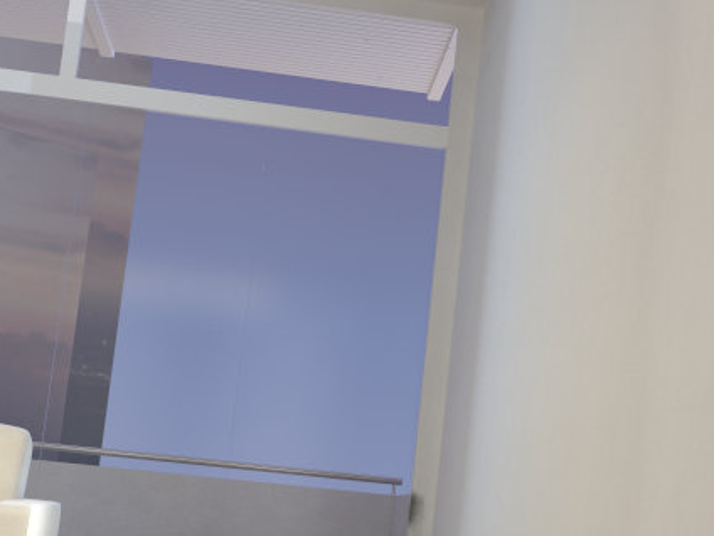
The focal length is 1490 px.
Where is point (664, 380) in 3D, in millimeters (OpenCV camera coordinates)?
(743, 271, 3559)

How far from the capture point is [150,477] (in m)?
8.17

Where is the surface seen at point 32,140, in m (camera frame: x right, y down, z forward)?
(-1.77, -0.70, 8.41)

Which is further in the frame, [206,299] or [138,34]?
[138,34]

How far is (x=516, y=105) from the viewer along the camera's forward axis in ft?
22.3

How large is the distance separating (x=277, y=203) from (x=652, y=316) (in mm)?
4860

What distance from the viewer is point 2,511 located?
5015mm

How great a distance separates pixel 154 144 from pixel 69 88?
0.55 m

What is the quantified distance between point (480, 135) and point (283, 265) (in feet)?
4.34

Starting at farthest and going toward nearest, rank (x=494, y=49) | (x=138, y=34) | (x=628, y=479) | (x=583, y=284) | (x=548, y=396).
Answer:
(x=138, y=34), (x=494, y=49), (x=548, y=396), (x=583, y=284), (x=628, y=479)

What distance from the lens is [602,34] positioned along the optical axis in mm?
4901

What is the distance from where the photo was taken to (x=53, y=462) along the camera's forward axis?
321 inches

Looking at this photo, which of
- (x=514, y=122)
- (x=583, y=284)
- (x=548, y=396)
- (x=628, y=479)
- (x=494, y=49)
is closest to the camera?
(x=628, y=479)

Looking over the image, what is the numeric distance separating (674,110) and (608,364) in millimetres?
802

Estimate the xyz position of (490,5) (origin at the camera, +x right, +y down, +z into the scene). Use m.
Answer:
(0.75, -1.45, 8.31)

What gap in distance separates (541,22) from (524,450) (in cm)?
192

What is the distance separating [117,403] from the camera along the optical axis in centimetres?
822

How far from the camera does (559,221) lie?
528cm

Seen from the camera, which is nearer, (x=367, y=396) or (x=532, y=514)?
(x=532, y=514)

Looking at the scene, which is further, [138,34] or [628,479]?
[138,34]

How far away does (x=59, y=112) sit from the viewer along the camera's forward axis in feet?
27.7

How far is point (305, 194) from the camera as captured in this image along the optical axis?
846 centimetres

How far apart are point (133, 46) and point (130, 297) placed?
89.7 inches
